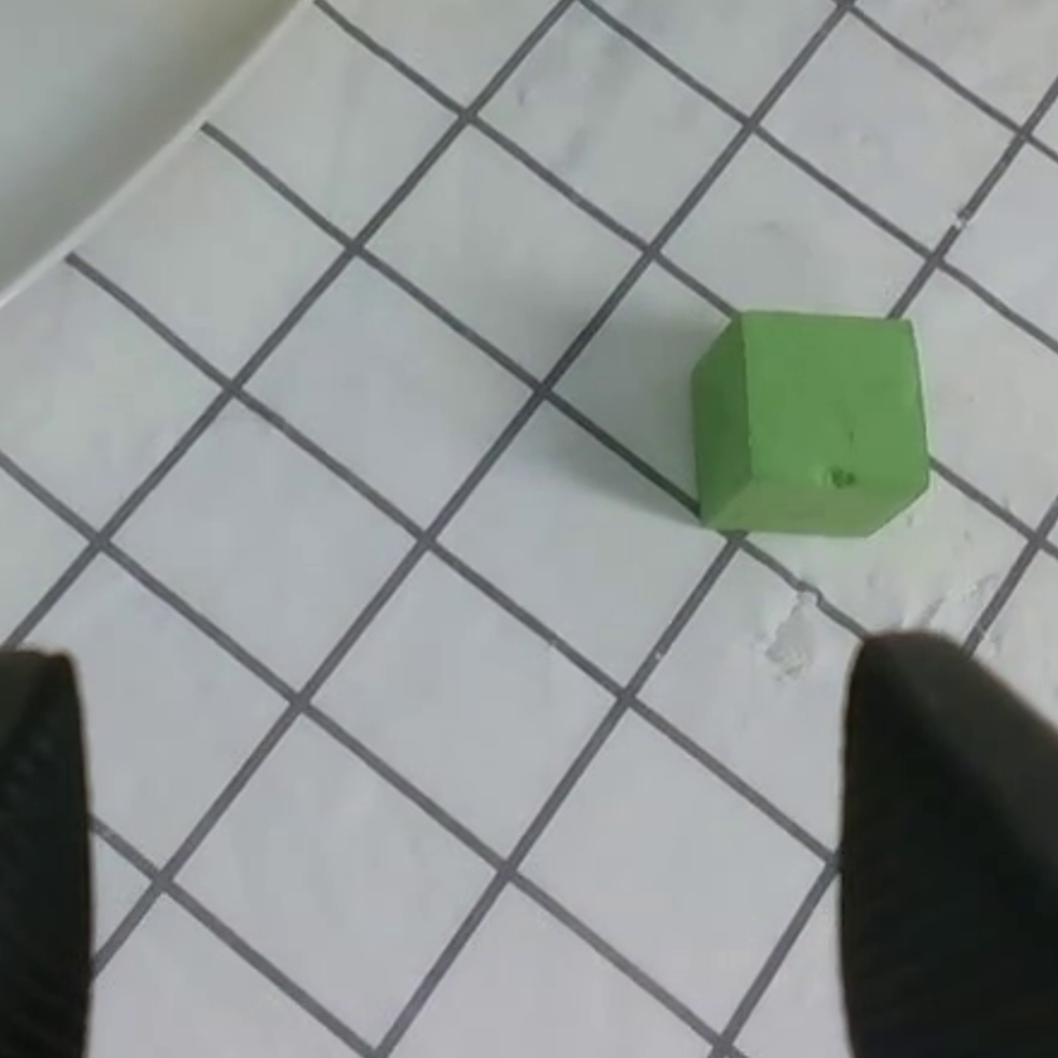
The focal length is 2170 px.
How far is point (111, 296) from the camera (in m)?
0.43
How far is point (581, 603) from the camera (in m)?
0.42
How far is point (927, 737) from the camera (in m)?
0.10
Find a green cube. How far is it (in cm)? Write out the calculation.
Pixel: (812, 377)
Opposite edges: (694, 424), (924, 424)
Size in pixels = 924 − 694 = 230 px
True size ≈ 4.3 cm
Distance = focal length × true size / size in pixels = 2170 × 4.3 / 230 = 40.6 cm
